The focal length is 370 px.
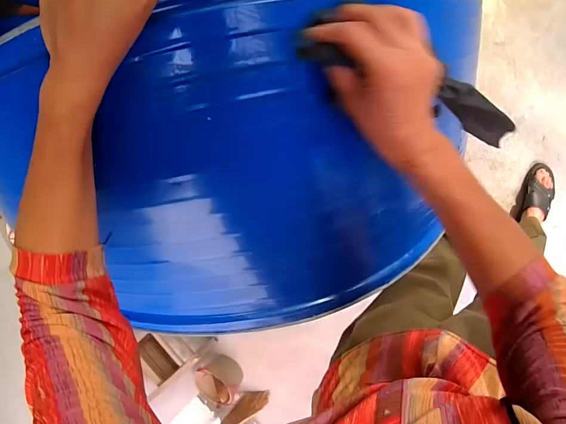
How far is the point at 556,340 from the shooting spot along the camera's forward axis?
8.80 inches

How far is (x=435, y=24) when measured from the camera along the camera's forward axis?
479 millimetres

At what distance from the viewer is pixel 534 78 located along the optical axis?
0.85 meters

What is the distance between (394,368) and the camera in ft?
1.47

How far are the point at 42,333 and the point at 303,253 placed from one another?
0.34 meters

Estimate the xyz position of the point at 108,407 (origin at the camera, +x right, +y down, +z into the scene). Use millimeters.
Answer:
(-121, 128, 202)

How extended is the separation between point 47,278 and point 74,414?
0.10 m

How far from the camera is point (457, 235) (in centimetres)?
28.8

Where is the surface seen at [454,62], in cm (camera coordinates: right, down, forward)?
(26.6, -24.8, 50.3)

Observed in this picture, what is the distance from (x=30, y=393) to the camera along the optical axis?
197 millimetres

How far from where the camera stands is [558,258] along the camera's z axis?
3.236 ft

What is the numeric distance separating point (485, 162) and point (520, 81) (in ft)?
0.94

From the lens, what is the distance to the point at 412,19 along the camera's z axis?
240 millimetres

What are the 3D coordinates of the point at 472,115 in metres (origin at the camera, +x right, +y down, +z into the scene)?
(0.205, -0.113, 0.354)

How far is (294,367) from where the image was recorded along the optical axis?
70.25 inches

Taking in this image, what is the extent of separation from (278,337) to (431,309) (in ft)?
4.07
